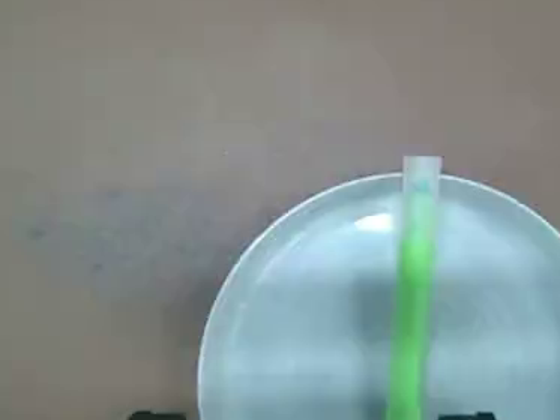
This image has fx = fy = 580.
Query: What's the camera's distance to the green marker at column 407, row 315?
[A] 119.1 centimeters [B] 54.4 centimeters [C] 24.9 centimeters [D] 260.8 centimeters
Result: C
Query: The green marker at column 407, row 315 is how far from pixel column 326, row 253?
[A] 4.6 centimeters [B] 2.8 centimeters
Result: A
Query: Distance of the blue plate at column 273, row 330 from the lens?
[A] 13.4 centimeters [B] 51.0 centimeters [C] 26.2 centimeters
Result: C
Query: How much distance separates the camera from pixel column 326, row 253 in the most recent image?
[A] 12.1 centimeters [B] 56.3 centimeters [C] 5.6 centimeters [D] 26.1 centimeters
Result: D
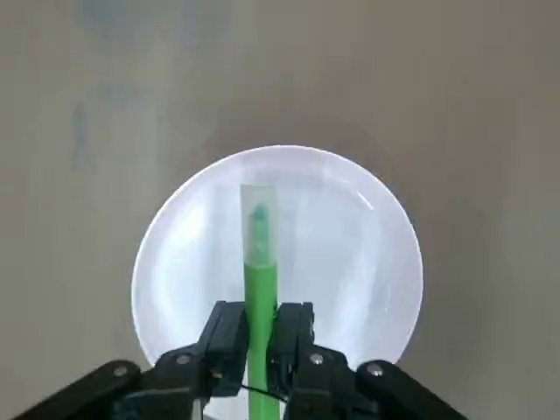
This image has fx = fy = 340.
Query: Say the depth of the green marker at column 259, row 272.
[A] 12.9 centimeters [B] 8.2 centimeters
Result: A
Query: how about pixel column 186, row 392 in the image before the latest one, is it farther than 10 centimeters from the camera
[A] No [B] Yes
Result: B
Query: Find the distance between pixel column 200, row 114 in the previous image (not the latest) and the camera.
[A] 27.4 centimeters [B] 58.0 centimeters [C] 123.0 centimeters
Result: A
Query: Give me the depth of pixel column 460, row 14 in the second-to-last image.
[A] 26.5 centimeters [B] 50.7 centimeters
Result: A
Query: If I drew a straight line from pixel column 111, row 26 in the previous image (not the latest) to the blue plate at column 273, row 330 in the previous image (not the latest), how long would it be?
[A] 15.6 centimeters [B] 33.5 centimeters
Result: A
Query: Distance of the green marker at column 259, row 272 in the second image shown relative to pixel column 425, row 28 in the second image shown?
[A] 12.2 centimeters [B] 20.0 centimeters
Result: B
